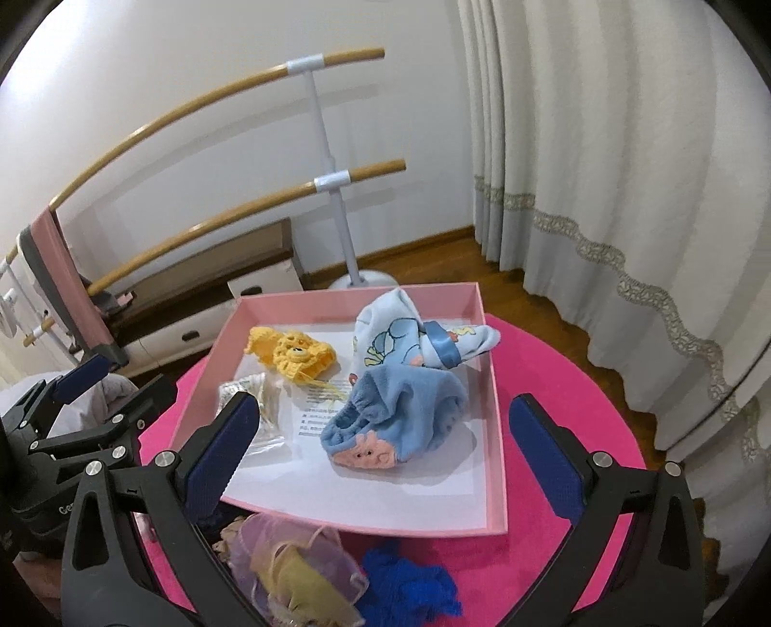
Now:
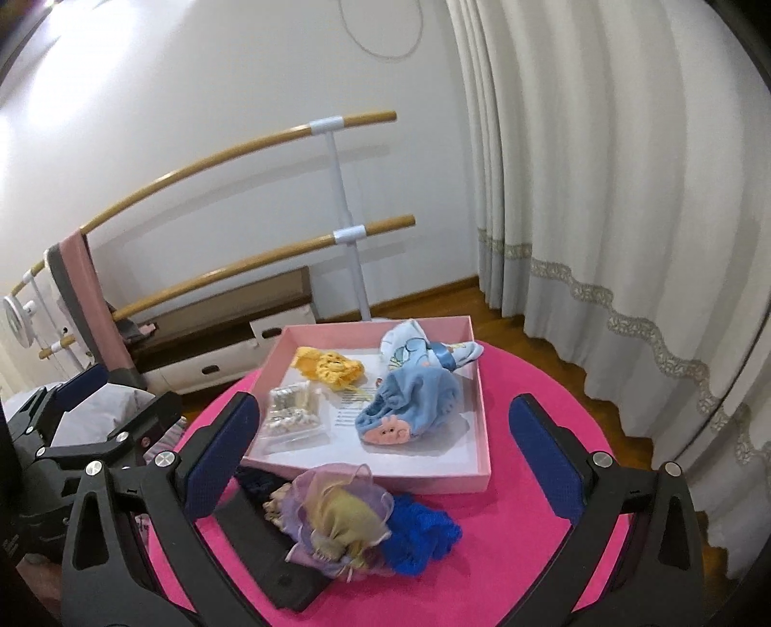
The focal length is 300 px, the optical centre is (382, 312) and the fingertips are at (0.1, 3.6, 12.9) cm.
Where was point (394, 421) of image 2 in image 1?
[373, 442]
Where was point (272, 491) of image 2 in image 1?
[222, 527]
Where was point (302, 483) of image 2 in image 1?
[249, 534]
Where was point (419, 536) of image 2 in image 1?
[404, 615]
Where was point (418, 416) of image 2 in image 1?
[406, 435]
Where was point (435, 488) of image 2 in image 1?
[431, 535]
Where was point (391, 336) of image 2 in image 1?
[369, 315]
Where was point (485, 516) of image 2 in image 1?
[493, 567]
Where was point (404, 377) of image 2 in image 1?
[385, 381]
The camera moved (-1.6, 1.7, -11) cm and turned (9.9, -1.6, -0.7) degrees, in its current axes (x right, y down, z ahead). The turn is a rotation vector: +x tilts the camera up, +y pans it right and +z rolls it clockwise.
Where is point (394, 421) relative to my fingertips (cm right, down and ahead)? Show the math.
In image 1: (373, 442)
Lens distortion: small
With the camera's turn undone = (373, 442) rotated by (-9.9, 1.6, 0.7) degrees = (379, 509)
Shift in y = 509 - 421 = 88 px
Pixels from centre = 509 - 312 = 197 px
Depth = (focal length * move down - pixels from centre * move ahead) / shift = (300 * 1.7 - 197 * (-11)) / 88 = (510 - (-2167)) / 88 = 2677 / 88 = 30.4 cm
Right of the camera ~ 1.3 cm
Down from the camera ~ 11.6 cm
Offset = (right, down, depth) - fingertips = (1.3, 11.6, 30.4) - (0.1, 3.6, 12.9) = (1.2, 8.0, 17.5) cm
If I closed now, would that point be between the fingertips? no
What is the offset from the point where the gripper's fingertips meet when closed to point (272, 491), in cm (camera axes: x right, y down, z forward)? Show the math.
In image 1: (222, 527)
Lens distortion: too large to triangulate
Depth by eye ~ 25.3 cm
Right of the camera ~ -11.2 cm
Down from the camera ~ 18.3 cm
Offset = (right, down, depth) - fingertips = (-11.2, 18.3, 25.3) - (0.1, 3.6, 12.9) = (-11.3, 14.7, 12.4) cm
If I closed now, would that point be between the fingertips? no
